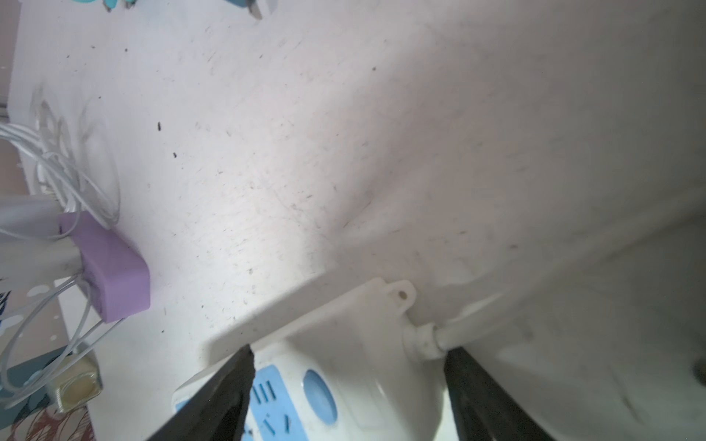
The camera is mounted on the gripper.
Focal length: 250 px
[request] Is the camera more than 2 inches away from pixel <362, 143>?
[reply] Yes
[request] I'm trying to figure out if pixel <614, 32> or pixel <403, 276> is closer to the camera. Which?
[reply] Pixel <614, 32>
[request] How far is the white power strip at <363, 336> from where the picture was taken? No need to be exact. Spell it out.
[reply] Three inches
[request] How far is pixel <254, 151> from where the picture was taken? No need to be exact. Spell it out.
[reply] Five inches
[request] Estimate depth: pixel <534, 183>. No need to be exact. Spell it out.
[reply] Three inches
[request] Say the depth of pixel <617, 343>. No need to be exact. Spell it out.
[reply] Three inches
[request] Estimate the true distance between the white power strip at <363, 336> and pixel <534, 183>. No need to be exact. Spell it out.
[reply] Three inches
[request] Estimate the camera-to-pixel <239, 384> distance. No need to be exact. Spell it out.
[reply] Three inches
